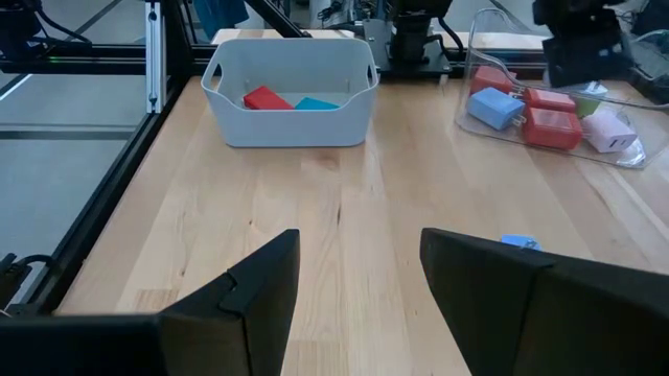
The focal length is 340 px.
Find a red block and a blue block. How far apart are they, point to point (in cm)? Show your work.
Red block: at (551, 126), depth: about 41.0 cm
Blue block: at (493, 108), depth: about 43.6 cm
Offset across the image: about 6.5 cm
Depth offset = 43.6 - 41.0 = 2.6 cm
Straight-line distance = sqrt(offset across the image^2 + depth offset^2) = sqrt(6.5^2 + 2.6^2) = 7.0 cm
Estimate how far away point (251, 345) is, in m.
0.062
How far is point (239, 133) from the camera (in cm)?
39.9
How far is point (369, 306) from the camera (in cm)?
28.0
